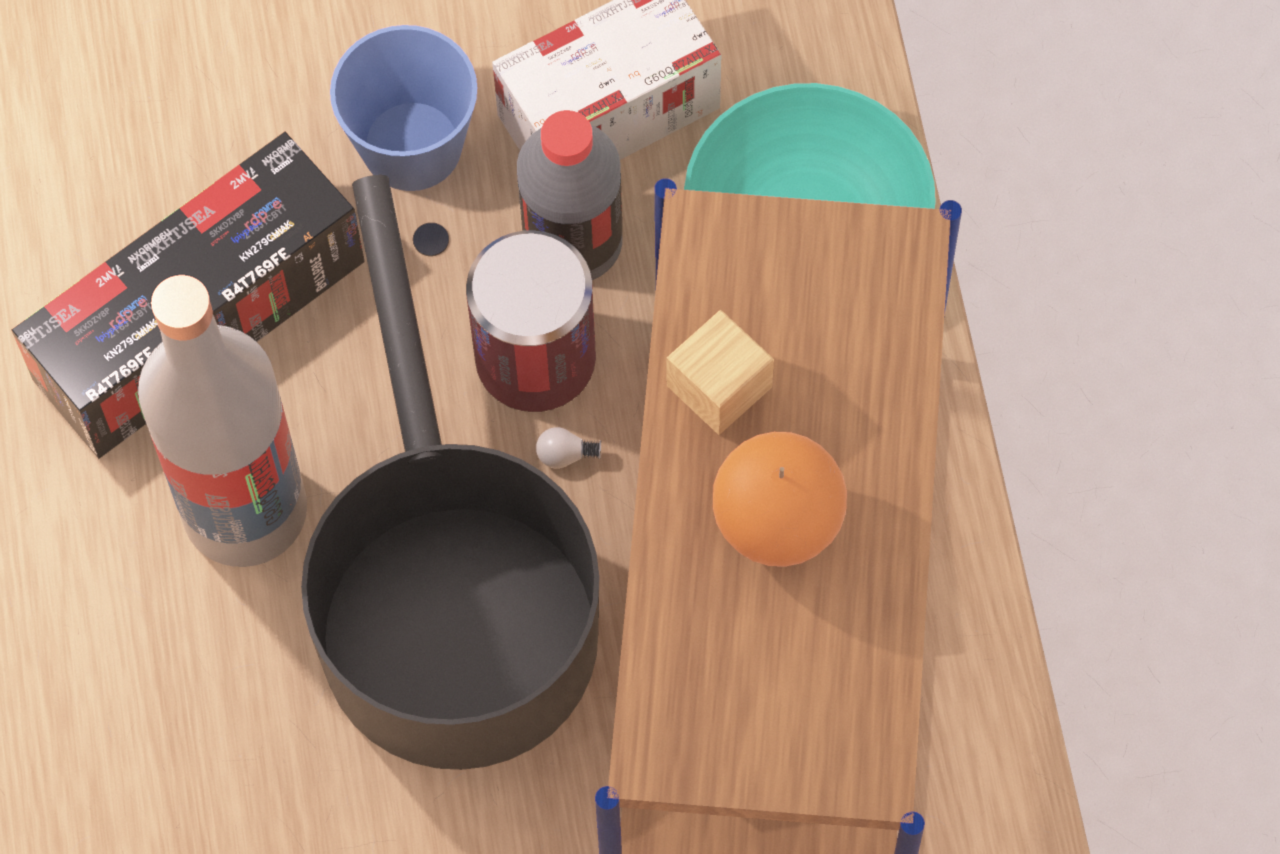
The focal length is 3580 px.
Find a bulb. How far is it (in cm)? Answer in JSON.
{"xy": [564, 448], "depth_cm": 214.9}
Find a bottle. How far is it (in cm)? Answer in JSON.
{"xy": [220, 432], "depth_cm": 196.7}
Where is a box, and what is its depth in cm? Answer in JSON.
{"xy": [614, 74], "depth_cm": 218.9}
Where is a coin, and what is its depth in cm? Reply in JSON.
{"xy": [430, 239], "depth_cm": 222.6}
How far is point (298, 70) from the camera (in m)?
2.274
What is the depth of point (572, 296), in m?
2.092
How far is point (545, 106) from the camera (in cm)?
218.1
